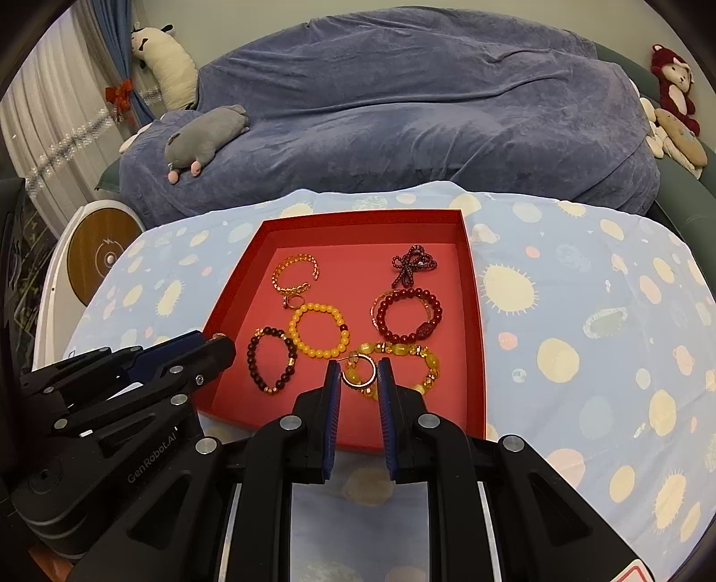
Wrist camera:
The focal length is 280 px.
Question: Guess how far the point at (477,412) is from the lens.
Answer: It's about 16.5 cm away.

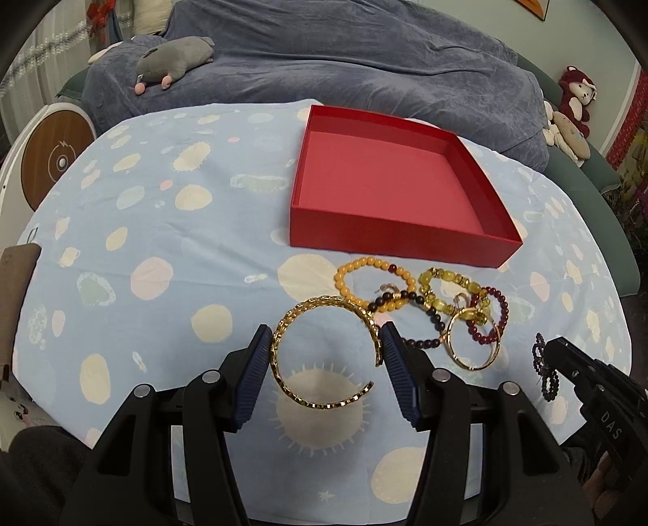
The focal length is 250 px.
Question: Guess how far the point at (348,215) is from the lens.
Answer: It's about 18.9 cm away.

